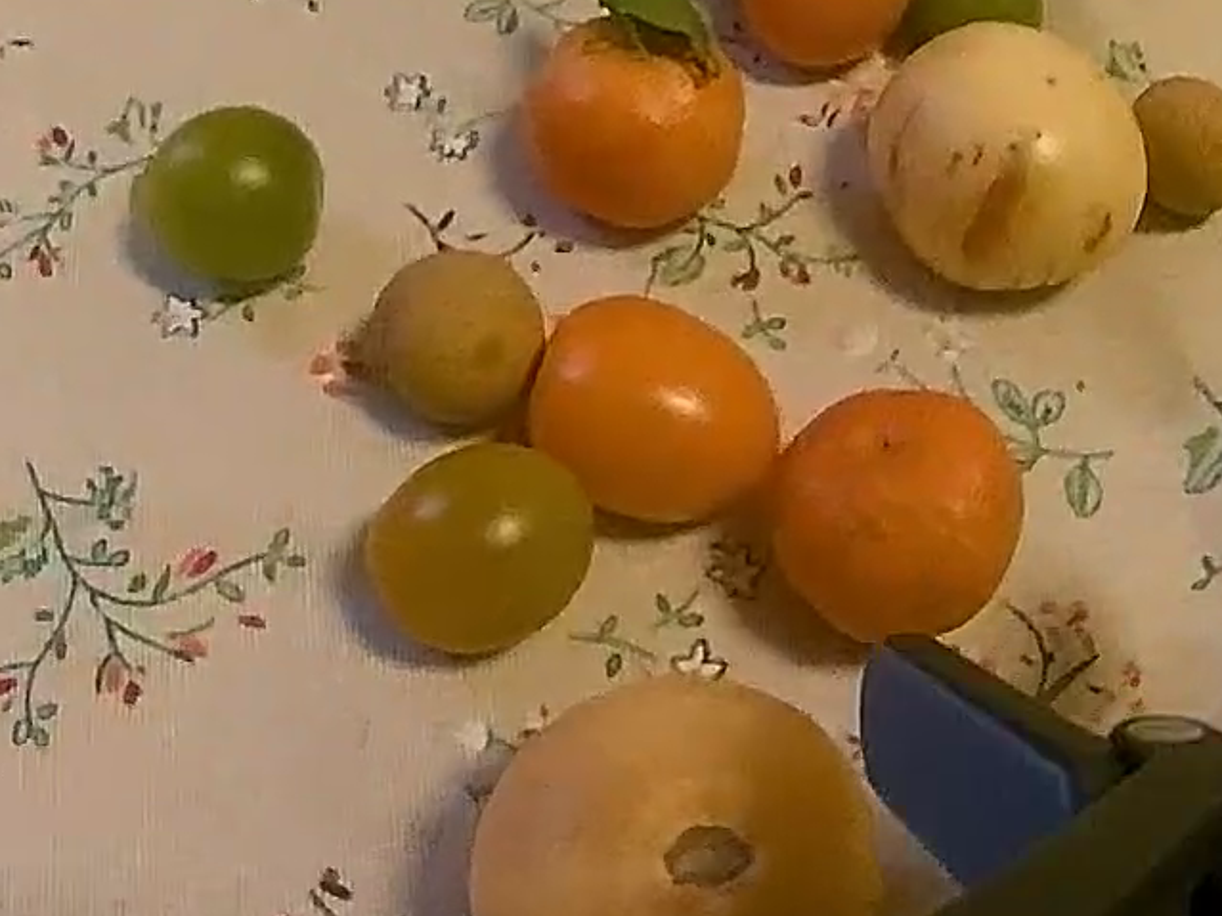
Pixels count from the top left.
<question>If this photo were mirrored by mistake, on which side of the green tomato at column 230, row 196 would the orange tomato at column 654, row 402 appear, left or right?</question>
<answer>left</answer>
<question>If a radar at the camera scanned the scene, which of the green tomato at column 230, row 196 or the large tan round fruit at column 676, row 851 would give the longer echo delay?</question>
<answer>the green tomato</answer>
<question>Does moving the green tomato at column 230, row 196 leftward, as the camera sees it, eat into the gap between it and the large tan round fruit at column 676, row 851?</question>
<answer>no</answer>
